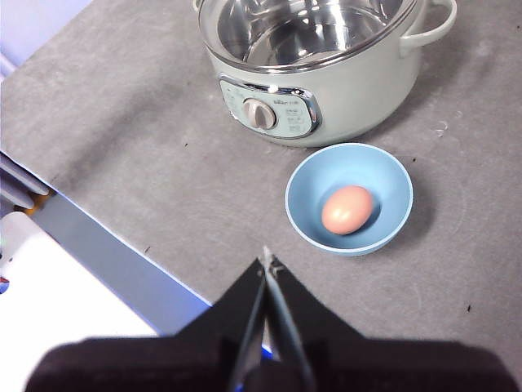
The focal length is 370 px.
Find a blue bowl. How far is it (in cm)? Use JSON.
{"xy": [338, 167], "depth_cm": 39.5}
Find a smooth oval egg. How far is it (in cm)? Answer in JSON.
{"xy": [347, 210], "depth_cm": 36.3}
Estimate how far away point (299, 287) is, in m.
0.105
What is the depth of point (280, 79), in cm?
35.0
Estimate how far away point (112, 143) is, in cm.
55.7
